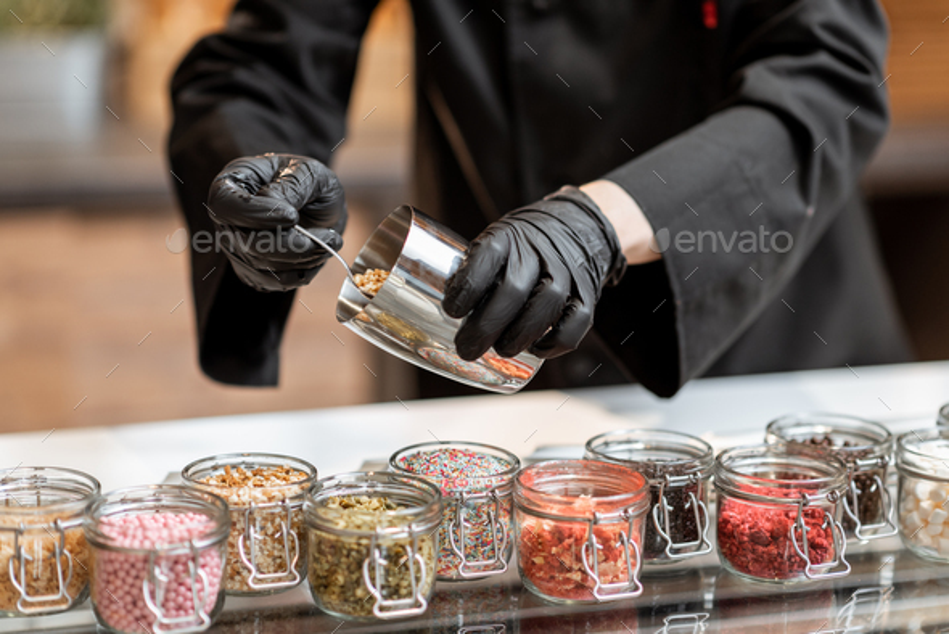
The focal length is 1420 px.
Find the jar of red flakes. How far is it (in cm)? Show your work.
Location: (581, 530)
Edge pixels: (573, 461), (587, 602)
Apparent size = √((587 − 573)² + (602 − 461)²) = 142 px
Actual size ≈ 9.4 cm
Depth = focal length × actual size ÷ apparent size = 1420 × 9.4 ÷ 142 = 94.0 cm
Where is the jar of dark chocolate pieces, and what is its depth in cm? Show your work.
Location: (666, 488)
Edge pixels: (639, 430), (697, 555)
Apparent size = √((697 − 639)² + (555 − 430)²) = 138 px
Actual size ≈ 9.7 cm
Depth = focal length × actual size ÷ apparent size = 1420 × 9.7 ÷ 138 = 99.8 cm
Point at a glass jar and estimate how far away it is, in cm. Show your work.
Location: (372, 544)
Edge pixels: (369, 620), (378, 473)
Apparent size = √((378 − 369)² + (620 − 473)²) = 147 px
Actual size ≈ 9.3 cm
Depth = focal length × actual size ÷ apparent size = 1420 × 9.3 ÷ 147 = 89.8 cm
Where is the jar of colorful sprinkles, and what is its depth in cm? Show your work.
Location: (467, 504)
Edge pixels: (449, 443), (489, 575)
Apparent size = √((489 − 449)² + (575 − 443)²) = 138 px
Actual size ≈ 9.3 cm
Depth = focal length × actual size ÷ apparent size = 1420 × 9.3 ÷ 138 = 95.7 cm
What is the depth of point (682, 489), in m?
0.989
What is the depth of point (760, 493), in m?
0.963
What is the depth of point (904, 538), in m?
1.039
